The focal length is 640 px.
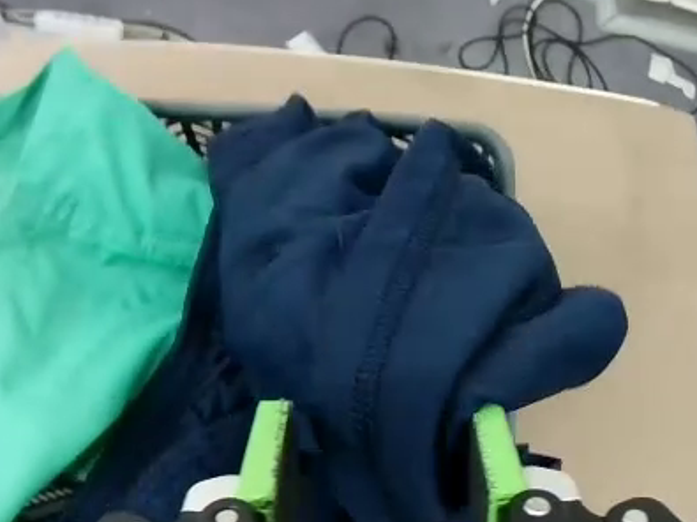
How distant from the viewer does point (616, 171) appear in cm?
44.9

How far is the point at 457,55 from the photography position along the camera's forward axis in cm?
149.2

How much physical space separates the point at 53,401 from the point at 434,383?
154mm

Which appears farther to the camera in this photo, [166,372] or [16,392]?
[166,372]

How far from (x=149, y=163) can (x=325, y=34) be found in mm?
1317

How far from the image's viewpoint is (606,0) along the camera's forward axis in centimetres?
153.6

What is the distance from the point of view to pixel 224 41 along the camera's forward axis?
148.3 cm

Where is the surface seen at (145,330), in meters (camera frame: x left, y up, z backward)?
(0.082, -0.028, -0.249)

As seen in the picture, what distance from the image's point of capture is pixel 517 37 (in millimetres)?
1513

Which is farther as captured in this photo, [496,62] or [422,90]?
[496,62]

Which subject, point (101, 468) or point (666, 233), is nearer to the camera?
point (101, 468)

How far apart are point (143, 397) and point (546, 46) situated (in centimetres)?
150.6

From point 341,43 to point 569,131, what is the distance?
1133 millimetres

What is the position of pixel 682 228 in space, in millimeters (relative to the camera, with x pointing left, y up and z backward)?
(-251, 25, -439)

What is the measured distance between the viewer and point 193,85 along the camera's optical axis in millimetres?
456

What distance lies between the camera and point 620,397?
1.328 feet

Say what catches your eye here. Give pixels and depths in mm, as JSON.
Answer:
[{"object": "basket", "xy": [493, 150], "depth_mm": 309}, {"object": "dark navy garment", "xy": [383, 270], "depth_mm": 170}, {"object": "bright green garment", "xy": [34, 290], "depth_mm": 256}]

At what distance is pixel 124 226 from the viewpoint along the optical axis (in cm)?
27.1
